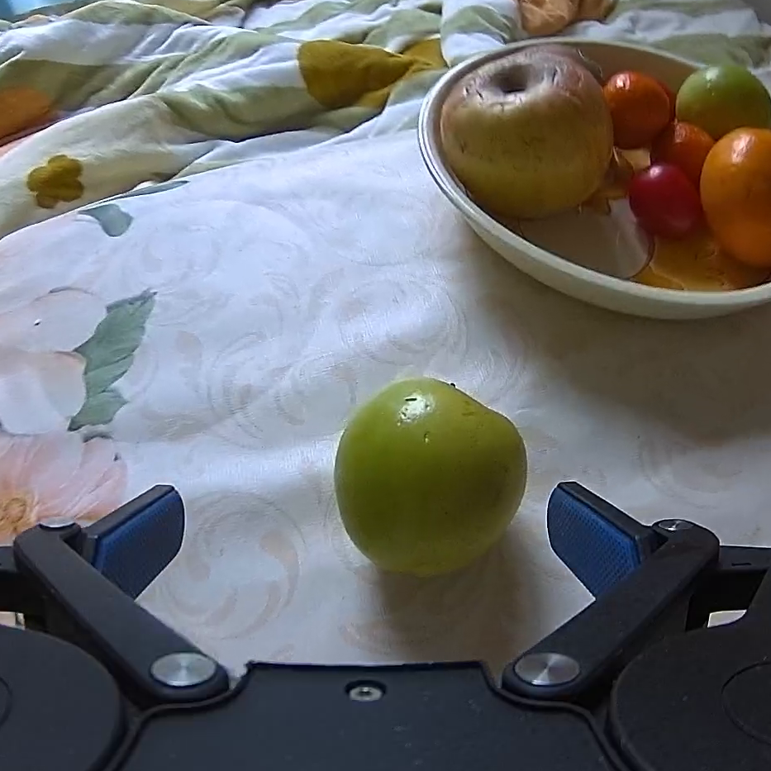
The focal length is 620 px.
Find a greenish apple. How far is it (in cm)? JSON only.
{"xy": [725, 99], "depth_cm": 23.5}
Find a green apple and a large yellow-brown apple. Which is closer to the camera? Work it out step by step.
Green apple: at (430, 475), depth ≈ 14.8 cm
Large yellow-brown apple: at (527, 135), depth ≈ 20.5 cm
Depths: 14.8 < 20.5
Answer: green apple
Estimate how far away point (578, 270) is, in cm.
19.6
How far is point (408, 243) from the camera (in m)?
0.258
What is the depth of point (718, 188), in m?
0.208
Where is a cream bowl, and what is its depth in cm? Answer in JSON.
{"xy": [564, 267], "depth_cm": 19.7}
